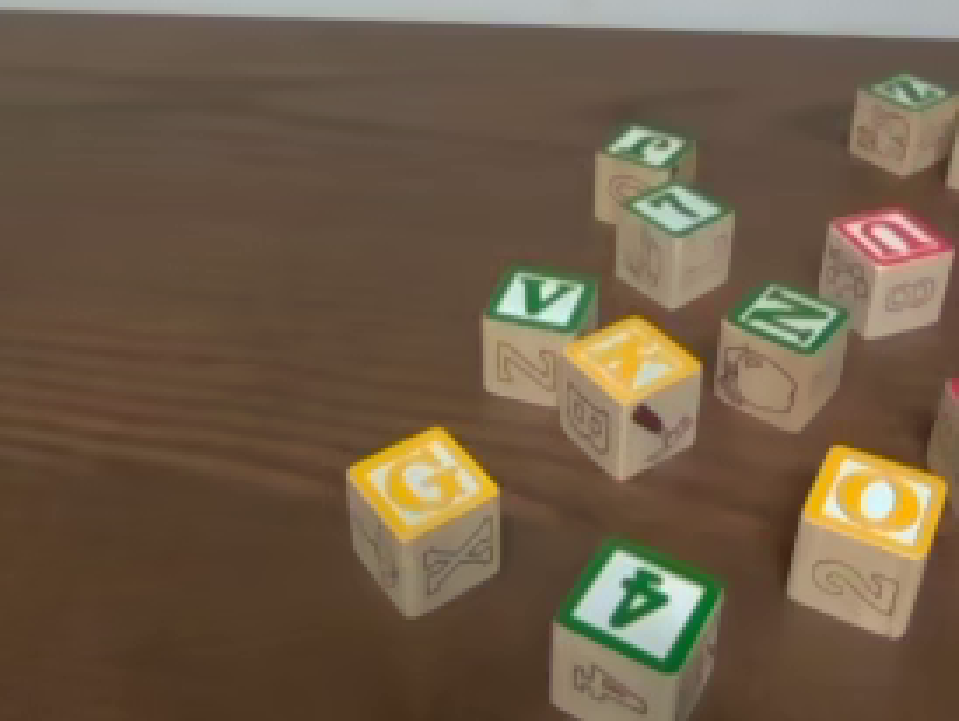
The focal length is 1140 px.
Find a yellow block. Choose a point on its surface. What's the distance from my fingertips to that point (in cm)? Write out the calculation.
Where the fingertips would meet: at (430, 614), depth ≈ 9.5 cm
Yellow block: at (421, 484), depth ≈ 29.0 cm
Forward = object depth - fingertip depth = 29.0 - 9.5 = 19.5 cm
Right of the fingertips ≈ -0.4 cm
Down from the fingertips ≈ 3.6 cm
Total distance = sqrt(forward^2 + right^2 + down^2) = sqrt(19.5^2 + (-0.4)^2 + 3.6^2) = 19.8 cm
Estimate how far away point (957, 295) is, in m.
0.399
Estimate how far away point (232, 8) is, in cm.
65.1
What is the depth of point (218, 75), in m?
0.583
